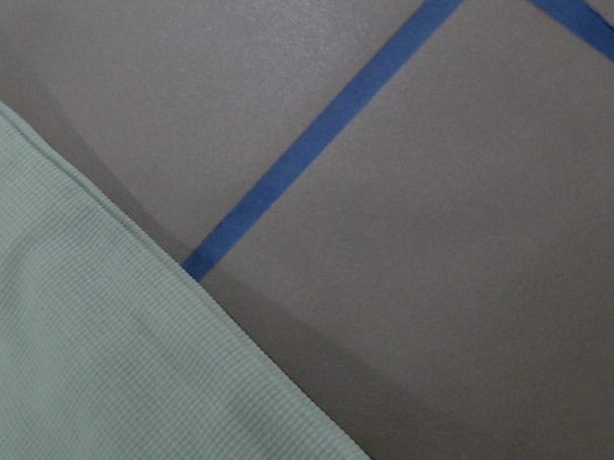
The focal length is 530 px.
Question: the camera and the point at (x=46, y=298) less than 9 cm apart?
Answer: no

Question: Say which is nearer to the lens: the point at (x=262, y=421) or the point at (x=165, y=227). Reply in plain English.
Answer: The point at (x=262, y=421) is closer.

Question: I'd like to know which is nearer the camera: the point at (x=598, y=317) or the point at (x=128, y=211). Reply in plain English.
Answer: The point at (x=598, y=317) is closest.

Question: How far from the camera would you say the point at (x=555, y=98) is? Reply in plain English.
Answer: I'd estimate 16.7 cm.

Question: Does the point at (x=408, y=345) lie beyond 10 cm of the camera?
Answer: yes

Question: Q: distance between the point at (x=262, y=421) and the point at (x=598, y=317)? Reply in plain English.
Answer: The distance is about 10.5 cm.

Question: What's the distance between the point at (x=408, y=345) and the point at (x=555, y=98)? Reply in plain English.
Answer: It comes to 9.0 cm.

